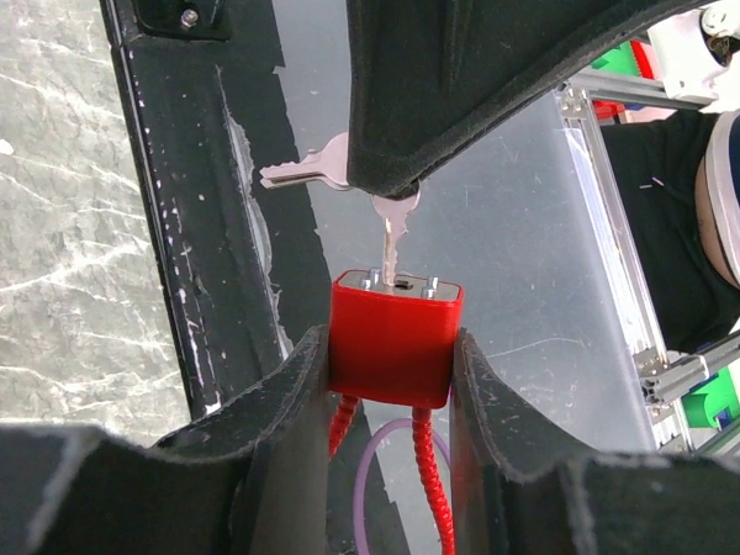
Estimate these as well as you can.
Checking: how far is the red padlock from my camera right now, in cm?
13.1 centimetres.
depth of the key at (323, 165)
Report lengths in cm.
14.2 centimetres.
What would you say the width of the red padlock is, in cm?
3.1 centimetres.
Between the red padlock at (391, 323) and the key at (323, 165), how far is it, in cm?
4.6 centimetres.
